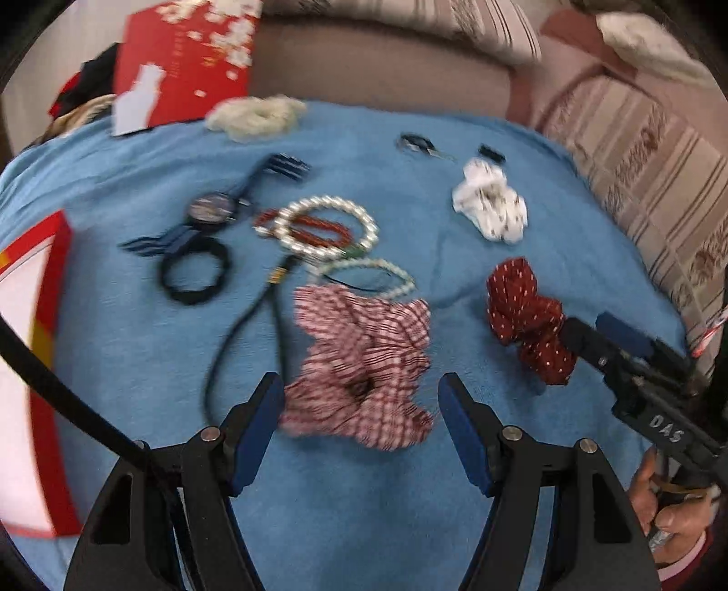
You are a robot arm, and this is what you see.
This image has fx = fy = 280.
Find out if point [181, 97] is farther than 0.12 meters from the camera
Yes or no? Yes
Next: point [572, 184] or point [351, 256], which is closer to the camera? Point [351, 256]
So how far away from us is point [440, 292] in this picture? 0.190 meters
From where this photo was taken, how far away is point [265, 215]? 0.196 meters
